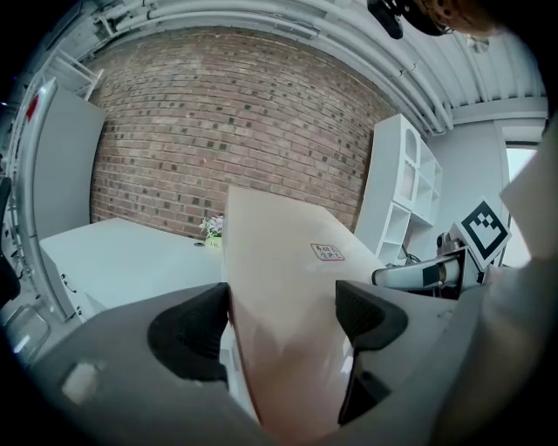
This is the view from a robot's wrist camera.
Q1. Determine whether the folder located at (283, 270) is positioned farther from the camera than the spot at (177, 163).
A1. No.

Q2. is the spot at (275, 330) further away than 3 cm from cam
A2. Yes.

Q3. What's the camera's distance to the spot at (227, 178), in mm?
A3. It's roughly 715 mm from the lens.

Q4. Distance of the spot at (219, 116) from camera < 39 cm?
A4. No.

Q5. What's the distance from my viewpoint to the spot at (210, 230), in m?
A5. 0.602 m from the camera.

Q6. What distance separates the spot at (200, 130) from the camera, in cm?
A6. Approximately 61.5 cm.

